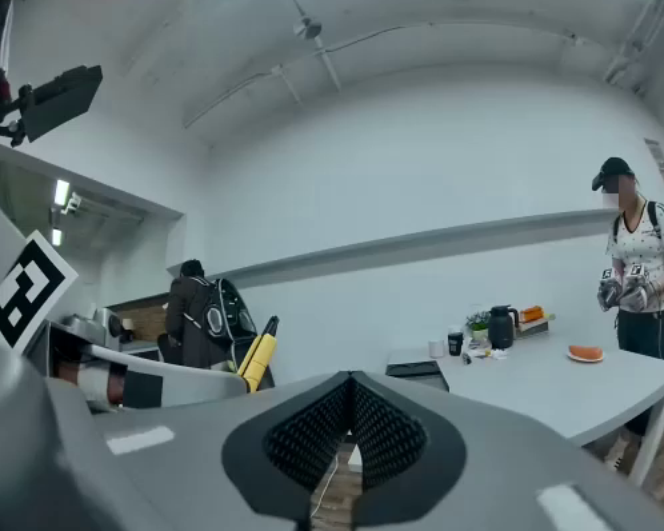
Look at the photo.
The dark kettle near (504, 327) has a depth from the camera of 81 centimeters.
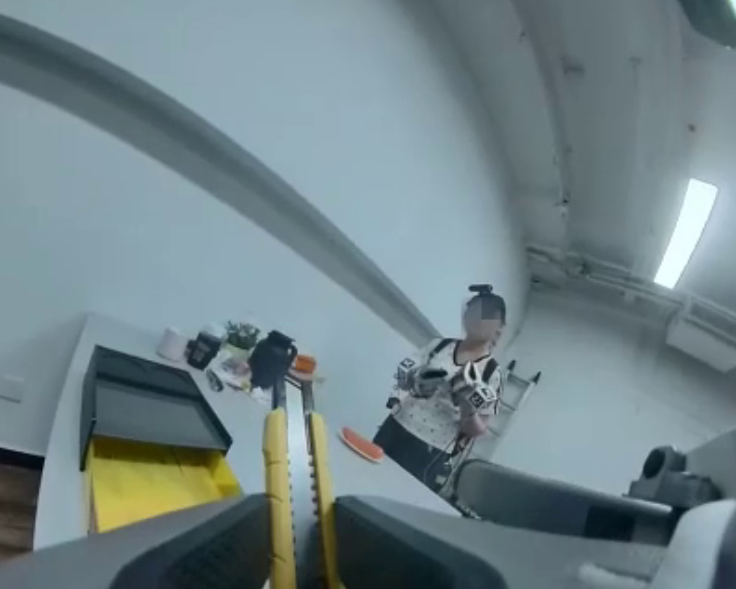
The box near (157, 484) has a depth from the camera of 24 centimeters.
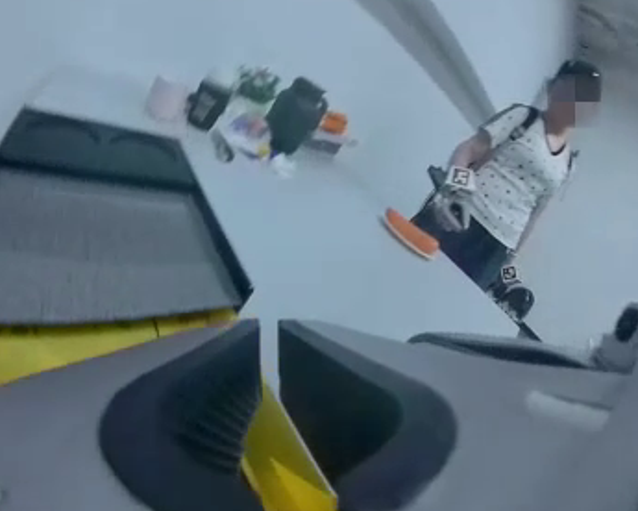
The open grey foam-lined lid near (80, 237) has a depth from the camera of 17 centimeters.
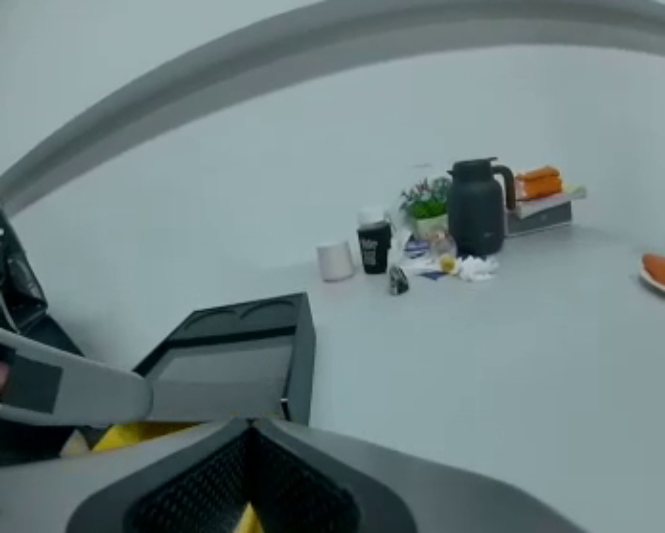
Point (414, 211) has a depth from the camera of 90 centimeters.
